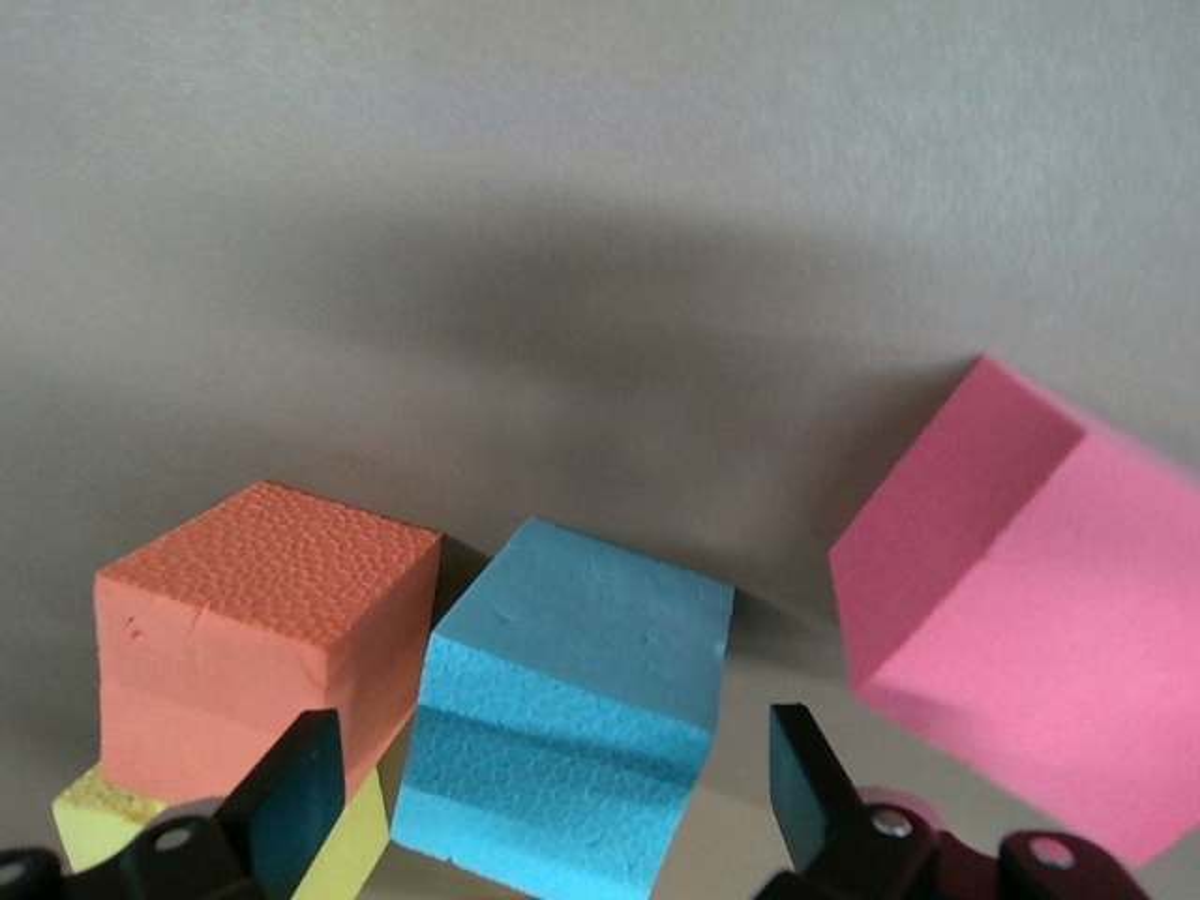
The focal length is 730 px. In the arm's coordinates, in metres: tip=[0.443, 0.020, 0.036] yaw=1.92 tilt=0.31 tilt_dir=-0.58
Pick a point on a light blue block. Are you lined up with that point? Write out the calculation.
Light blue block: pixel (561, 722)
Going straight down, the gripper lands at: (556, 717)
Gap right in the image ≈ 0.008 m
Gap up in the image ≈ 0.015 m
Image right, in the arm's axes = (cos(yaw), sin(yaw)) = (cos(1.92), sin(1.92)) = (-0.342, 0.940)
Image up, in the arm's axes = (-sin(yaw), cos(yaw)) = (-0.940, -0.342)
Move = gap right × image right + gap up × image up = 0.008 × (-0.342, 0.940) + 0.015 × (-0.940, -0.342) = (-0.017, 0.002) m
Goal = tip + move = (0.443, 0.020) + (-0.017, 0.002) = (0.426, 0.022) m
Distance to move = √((-0.017)² + 0.002²) = 0.017 m
Lined up (within 0.02 m)? 0.017 < 0.02, so yes
